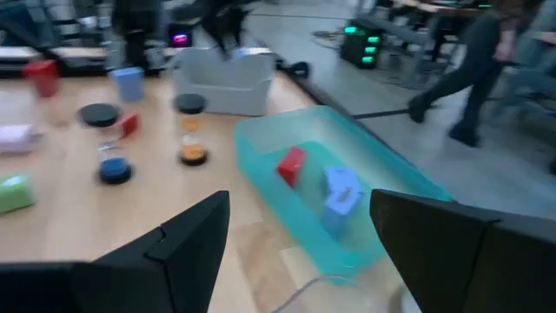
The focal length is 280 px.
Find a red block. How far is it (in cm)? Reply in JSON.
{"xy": [41, 69], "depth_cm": 50.1}
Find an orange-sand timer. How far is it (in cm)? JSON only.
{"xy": [189, 103], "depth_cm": 38.1}
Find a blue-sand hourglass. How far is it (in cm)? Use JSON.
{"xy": [99, 114], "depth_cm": 33.0}
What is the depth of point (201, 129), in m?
0.51
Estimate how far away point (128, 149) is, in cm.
43.8
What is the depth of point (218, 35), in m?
0.46
